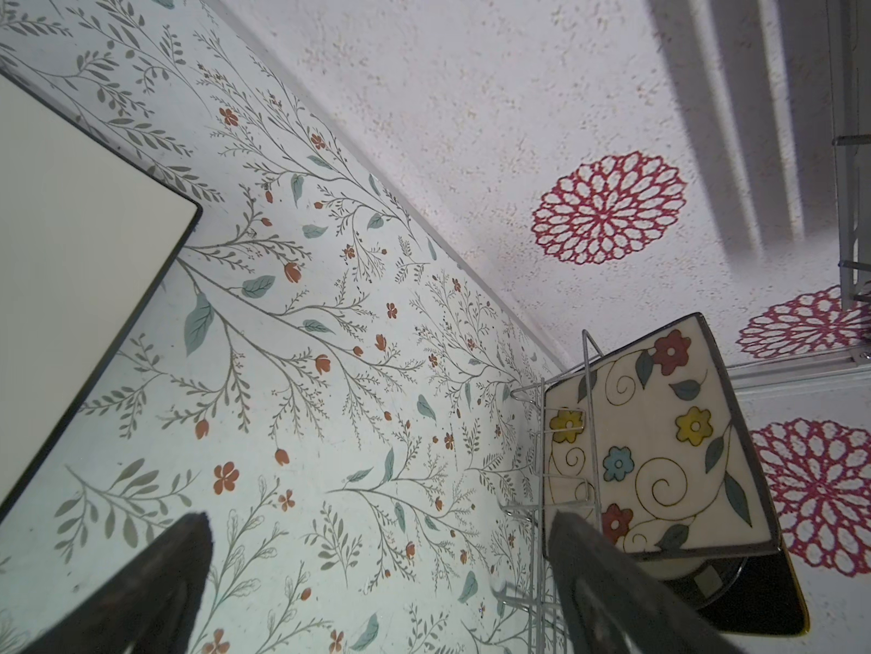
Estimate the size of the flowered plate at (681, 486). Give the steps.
True size: about 20.7 cm
Opposite edges: (607, 355), (674, 557)
Apparent size = sqrt((674 - 607)^2 + (557 - 355)^2) = 213 px
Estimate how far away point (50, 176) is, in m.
0.18
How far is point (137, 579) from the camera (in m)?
0.07
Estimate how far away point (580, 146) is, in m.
0.41
